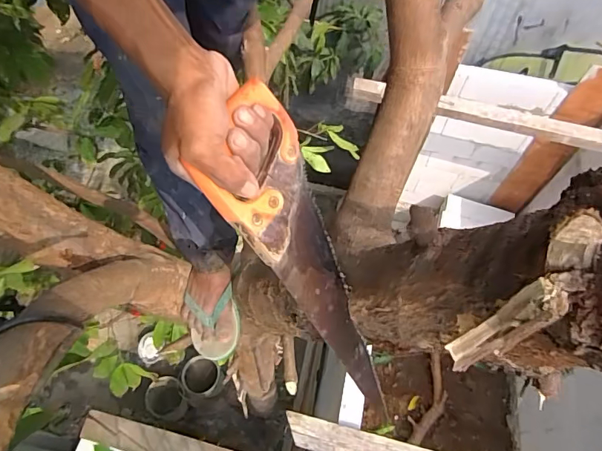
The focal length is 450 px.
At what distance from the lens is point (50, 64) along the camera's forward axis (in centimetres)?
235.9

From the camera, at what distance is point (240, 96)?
1.329 ft

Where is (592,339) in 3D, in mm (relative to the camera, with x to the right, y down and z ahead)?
(110, 43, 174)

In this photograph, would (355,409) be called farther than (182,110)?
Yes

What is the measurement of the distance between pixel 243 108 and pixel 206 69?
0.146ft

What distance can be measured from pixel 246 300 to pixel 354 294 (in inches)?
13.39

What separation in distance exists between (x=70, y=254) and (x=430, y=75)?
663 mm

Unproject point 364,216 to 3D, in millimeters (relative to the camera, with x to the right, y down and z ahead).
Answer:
(80, -12, 574)

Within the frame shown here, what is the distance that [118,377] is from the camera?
1.939 metres

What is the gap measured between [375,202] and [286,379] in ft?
1.439

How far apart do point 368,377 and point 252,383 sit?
153.3 cm

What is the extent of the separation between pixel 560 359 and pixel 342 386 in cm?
190.5

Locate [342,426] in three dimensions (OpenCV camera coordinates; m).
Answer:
(0.181, 0.878, 1.967)

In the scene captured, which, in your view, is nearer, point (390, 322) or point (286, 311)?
point (390, 322)

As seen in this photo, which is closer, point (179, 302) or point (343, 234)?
point (343, 234)

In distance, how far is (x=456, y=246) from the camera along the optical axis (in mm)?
405

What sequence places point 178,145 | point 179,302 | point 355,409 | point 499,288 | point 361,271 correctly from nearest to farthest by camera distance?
point 499,288
point 178,145
point 361,271
point 179,302
point 355,409

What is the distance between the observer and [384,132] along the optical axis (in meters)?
0.566

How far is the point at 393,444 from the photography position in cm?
191.4

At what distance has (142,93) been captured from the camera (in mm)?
560

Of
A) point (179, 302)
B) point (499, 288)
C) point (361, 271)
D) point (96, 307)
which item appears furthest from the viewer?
point (179, 302)

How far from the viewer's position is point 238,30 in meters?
0.745

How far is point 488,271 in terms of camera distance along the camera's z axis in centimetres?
34.9
